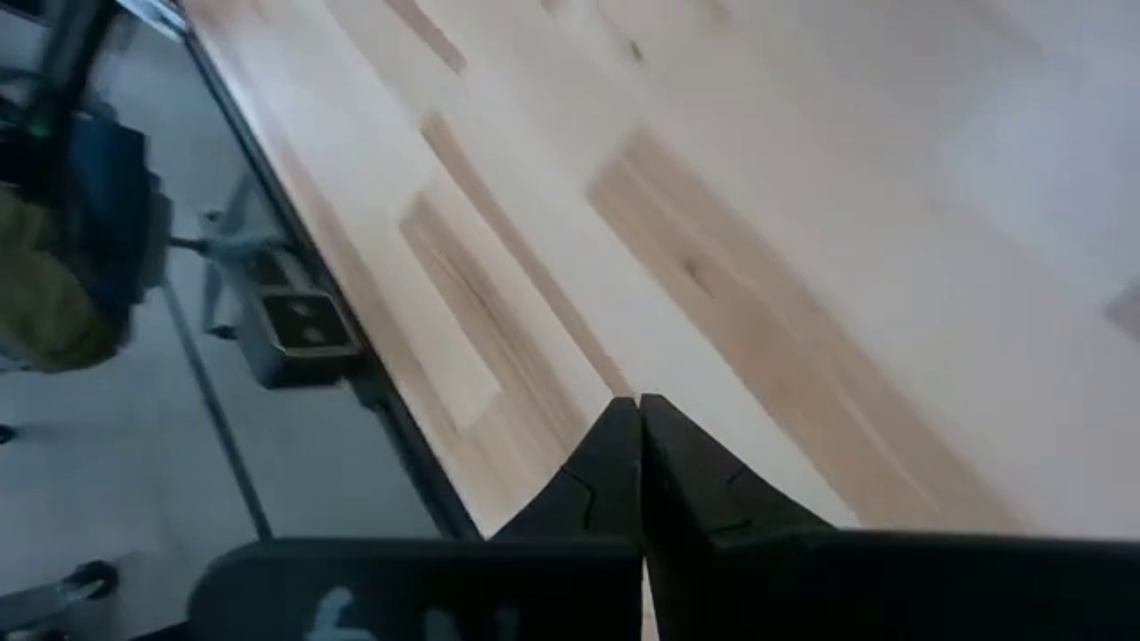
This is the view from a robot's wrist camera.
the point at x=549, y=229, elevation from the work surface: 0.0 centimeters.
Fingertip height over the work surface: 10.8 centimeters.
